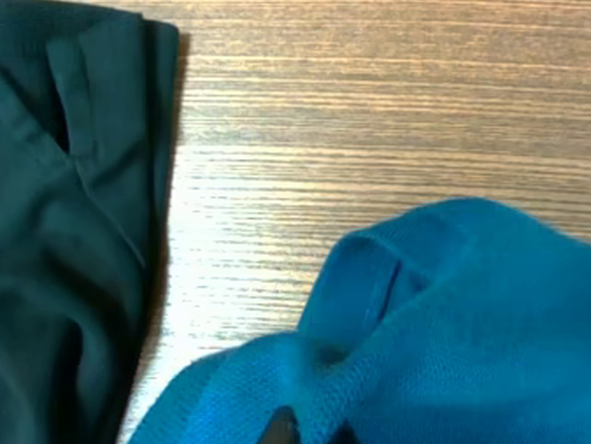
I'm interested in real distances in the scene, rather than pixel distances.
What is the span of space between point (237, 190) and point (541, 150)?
11.2 cm

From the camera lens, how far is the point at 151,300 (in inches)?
8.44

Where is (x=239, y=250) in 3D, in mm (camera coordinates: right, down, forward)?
(-21, 10, 213)

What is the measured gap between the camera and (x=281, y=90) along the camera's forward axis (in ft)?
0.71

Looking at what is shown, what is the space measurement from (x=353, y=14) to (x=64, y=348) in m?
0.16

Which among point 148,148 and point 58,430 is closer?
point 58,430

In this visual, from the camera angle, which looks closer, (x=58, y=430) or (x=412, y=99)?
(x=58, y=430)

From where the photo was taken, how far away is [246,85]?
8.65 inches

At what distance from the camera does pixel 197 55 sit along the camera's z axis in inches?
8.81

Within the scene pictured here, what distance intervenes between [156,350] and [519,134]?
0.15 meters

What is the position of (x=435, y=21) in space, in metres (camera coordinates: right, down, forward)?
(0.053, -0.075, 0.213)

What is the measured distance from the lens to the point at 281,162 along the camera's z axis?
0.704 ft

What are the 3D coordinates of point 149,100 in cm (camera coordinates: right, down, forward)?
(-5.3, -4.4, 21.1)

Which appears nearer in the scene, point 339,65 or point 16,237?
point 16,237

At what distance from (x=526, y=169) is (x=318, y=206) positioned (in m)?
0.08

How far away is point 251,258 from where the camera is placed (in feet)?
0.69

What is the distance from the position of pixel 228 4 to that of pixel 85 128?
0.244 feet

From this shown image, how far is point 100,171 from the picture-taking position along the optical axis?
0.662 ft

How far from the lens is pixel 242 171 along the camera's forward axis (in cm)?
21.6

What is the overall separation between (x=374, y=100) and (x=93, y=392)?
0.14 m

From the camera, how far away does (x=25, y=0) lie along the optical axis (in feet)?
0.65
